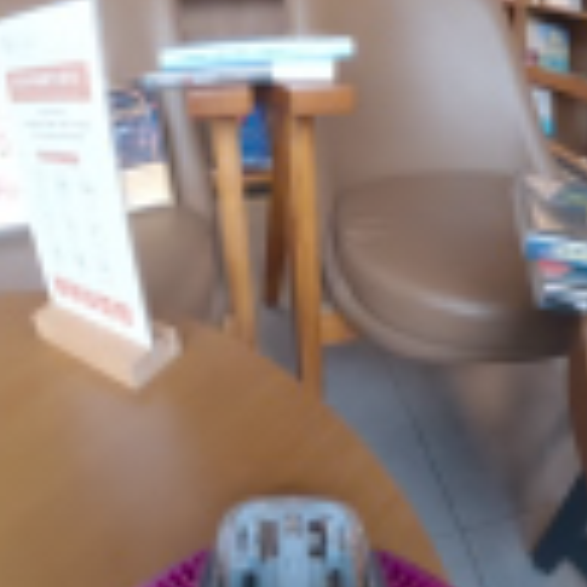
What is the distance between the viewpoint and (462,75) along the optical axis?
89.4cm

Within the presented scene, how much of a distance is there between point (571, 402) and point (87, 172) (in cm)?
34.5

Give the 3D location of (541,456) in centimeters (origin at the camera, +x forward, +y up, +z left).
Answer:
(97.6, -32.7, -51.7)

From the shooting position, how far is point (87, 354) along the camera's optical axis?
1.047 ft

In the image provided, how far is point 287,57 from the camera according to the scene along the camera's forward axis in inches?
21.89

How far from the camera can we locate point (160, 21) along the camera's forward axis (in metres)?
0.801

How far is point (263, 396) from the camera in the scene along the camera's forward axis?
0.974ft

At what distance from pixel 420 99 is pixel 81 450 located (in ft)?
2.744

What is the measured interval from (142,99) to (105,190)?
597 millimetres

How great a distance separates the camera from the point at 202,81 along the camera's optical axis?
1.836 feet

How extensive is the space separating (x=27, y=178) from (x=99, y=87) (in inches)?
4.04

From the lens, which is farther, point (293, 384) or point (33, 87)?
point (293, 384)

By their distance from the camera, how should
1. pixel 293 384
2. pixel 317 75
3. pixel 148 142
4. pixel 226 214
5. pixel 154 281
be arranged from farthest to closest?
pixel 148 142 → pixel 226 214 → pixel 154 281 → pixel 317 75 → pixel 293 384

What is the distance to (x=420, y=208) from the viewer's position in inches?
30.44

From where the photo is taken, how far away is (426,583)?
0.122 m

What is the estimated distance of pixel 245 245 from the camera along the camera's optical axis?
0.690 metres

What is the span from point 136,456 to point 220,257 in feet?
1.532

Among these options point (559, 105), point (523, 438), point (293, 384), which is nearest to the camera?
point (293, 384)

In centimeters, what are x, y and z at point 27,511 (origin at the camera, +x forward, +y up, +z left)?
(22.5, -10.6, 13.5)

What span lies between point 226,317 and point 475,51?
0.680 meters

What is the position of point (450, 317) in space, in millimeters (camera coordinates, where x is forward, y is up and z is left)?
(569, -24, -174)

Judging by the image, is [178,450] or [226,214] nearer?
[178,450]
